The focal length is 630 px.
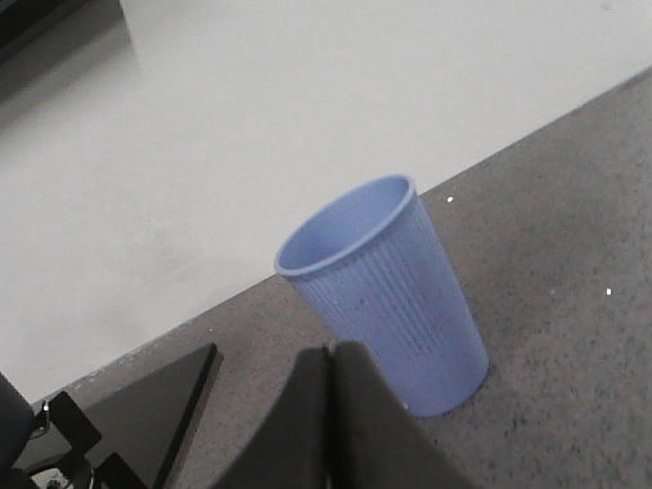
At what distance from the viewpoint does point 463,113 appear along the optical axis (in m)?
0.557

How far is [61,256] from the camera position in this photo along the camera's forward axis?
65.2 centimetres

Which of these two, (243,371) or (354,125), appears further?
(354,125)

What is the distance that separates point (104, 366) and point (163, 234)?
0.574 feet

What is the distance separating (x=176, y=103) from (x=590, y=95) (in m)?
0.369

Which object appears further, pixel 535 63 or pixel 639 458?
pixel 535 63

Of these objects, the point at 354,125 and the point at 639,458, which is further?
the point at 354,125

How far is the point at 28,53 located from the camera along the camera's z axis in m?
0.571

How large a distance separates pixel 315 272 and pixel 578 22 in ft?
1.220

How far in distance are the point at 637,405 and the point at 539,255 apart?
0.148m

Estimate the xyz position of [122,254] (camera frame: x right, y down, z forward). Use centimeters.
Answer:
(-20.6, 1.0, 64.4)

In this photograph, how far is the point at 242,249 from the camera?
63.1 cm

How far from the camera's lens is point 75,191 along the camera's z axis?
62.2 cm

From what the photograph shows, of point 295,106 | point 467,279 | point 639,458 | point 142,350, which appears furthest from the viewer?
point 142,350

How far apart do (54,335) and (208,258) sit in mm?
201

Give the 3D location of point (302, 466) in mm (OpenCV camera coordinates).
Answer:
(-3, 26, 75)

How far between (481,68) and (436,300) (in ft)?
1.022

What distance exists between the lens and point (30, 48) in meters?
0.565

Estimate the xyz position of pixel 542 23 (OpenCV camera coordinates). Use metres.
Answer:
(0.180, -0.183, 0.518)

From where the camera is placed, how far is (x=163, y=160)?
0.601 meters

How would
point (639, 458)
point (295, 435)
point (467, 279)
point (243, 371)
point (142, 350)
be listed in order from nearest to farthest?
point (295, 435) → point (639, 458) → point (467, 279) → point (243, 371) → point (142, 350)

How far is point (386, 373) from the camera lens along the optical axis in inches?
12.26

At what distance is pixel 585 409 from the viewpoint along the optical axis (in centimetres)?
27.1
